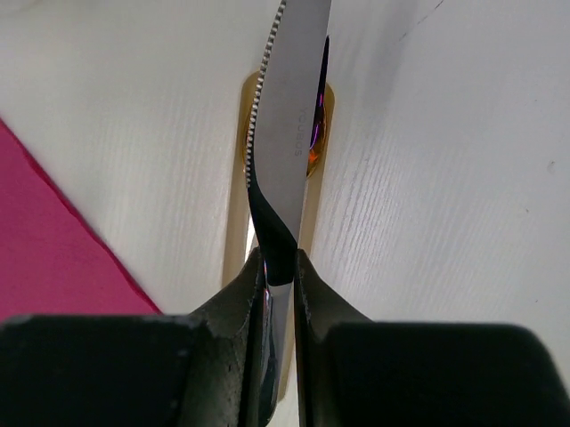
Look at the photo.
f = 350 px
distance from the grey serrated knife seen at 288,116 to the spot at pixel 377,178 is roughly 10 centimetres
The image puts the grey serrated knife seen at 288,116 at a depth of 12 centimetres.
From the viewpoint of this photo, the spot at pixel 291,235 is 14 centimetres away.
The z-distance from the camera to the spot at pixel 69,59 is 18 centimetres.
Along the camera's viewing axis, the spot at pixel 370,116 is 19 centimetres out.
